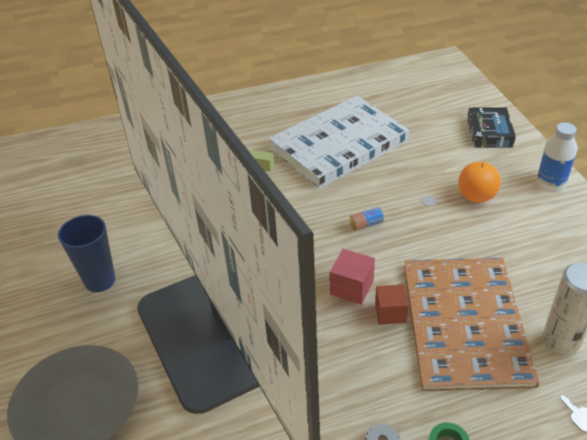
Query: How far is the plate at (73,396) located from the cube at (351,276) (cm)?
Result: 40.0 centimeters
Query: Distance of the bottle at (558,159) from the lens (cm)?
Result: 109.9 centimeters
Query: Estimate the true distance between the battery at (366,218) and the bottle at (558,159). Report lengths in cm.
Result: 32.9 centimeters
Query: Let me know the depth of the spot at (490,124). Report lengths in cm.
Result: 124.8 centimeters
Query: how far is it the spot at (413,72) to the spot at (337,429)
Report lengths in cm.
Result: 83.7 centimeters
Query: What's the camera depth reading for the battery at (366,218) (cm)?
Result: 108.9 centimeters
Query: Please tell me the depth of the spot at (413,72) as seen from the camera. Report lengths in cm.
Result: 143.3 centimeters
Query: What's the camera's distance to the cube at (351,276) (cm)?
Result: 96.6 centimeters
